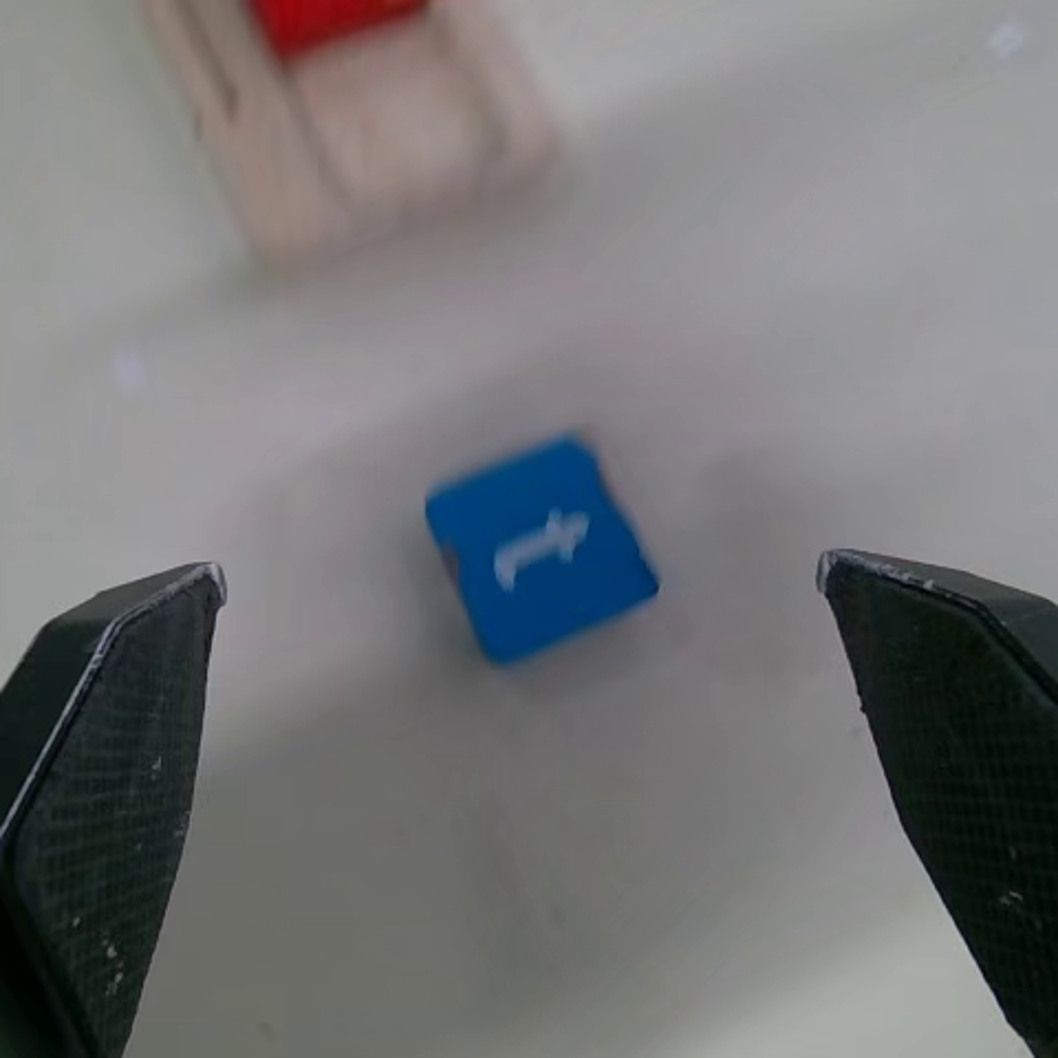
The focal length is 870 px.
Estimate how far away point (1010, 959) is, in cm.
7.1
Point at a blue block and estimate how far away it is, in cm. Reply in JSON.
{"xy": [538, 545], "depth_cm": 14.3}
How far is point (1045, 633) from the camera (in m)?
0.070
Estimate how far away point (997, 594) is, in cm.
7.6
